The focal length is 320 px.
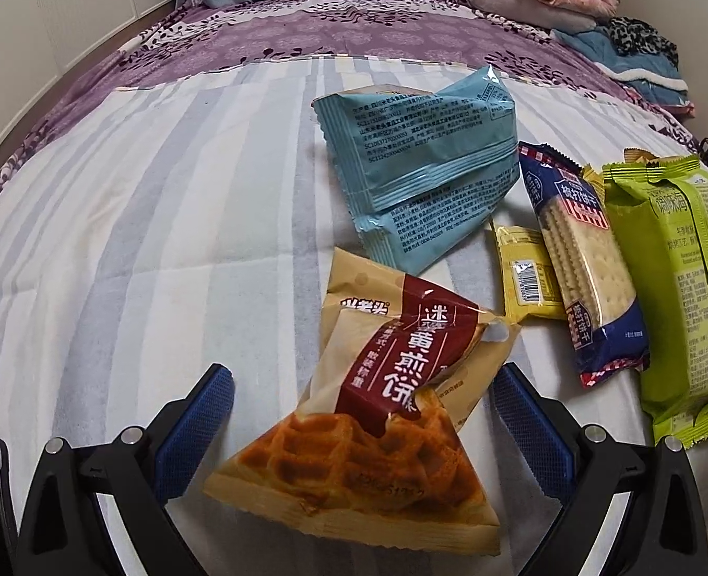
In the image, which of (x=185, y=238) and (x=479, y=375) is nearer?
(x=479, y=375)

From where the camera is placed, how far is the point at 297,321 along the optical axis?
0.422 feet

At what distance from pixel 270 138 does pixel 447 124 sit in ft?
0.470

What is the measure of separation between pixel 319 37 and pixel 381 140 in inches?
25.01

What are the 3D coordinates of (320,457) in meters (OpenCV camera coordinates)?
(-0.008, 0.041, 0.070)

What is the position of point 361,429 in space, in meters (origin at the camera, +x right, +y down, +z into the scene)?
(0.002, 0.035, 0.074)

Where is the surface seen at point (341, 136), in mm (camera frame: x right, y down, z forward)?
(-5, -53, 104)

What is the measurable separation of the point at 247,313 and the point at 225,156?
129mm

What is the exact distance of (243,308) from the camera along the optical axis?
13.2cm

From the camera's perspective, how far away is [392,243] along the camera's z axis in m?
0.128

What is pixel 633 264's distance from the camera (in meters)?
0.111

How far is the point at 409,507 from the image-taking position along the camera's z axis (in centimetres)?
6.2

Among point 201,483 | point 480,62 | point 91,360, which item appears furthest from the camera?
point 480,62

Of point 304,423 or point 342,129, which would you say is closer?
point 304,423

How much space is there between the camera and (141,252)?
0.149 meters

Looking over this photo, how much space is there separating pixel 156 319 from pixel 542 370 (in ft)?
0.568

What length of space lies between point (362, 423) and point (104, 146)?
0.356 m

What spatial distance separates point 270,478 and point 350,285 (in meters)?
0.073

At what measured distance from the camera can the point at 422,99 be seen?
0.338ft

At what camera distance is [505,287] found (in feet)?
0.420

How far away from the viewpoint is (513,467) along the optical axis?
0.317 ft

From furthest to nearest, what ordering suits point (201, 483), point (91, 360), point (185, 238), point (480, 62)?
point (480, 62) → point (185, 238) → point (91, 360) → point (201, 483)

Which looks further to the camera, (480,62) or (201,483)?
(480,62)
